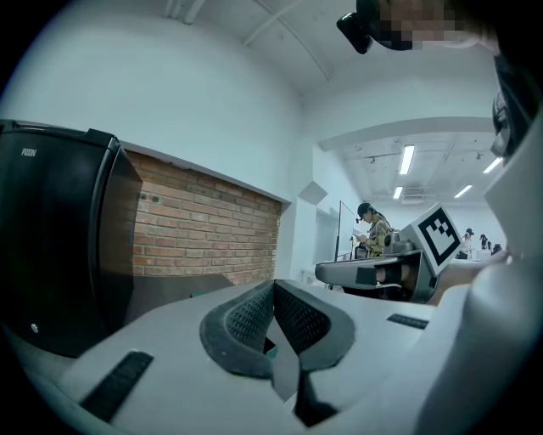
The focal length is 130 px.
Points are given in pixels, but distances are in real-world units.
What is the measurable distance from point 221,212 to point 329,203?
5.746 ft

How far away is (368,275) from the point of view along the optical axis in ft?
0.36

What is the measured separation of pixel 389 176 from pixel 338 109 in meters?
3.36

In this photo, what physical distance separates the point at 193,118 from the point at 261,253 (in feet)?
3.78

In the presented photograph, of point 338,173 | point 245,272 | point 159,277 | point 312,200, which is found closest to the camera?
point 159,277

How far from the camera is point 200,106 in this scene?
1.979 ft

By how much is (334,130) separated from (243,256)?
1584 millimetres

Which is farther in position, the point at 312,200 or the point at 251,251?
the point at 312,200

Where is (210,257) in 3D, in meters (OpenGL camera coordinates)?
(-0.425, -0.279, -0.809)

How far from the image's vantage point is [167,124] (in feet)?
1.59

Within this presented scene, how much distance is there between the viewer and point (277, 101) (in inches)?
45.01

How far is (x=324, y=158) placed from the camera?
4.646 ft

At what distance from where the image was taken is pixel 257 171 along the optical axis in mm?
958

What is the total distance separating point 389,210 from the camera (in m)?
3.84

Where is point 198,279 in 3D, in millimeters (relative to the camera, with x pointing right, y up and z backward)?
(-457, -390, -675)

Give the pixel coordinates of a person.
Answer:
[373,232]

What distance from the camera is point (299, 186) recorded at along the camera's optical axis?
4.080ft

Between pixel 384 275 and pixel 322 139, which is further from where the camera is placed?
pixel 322 139
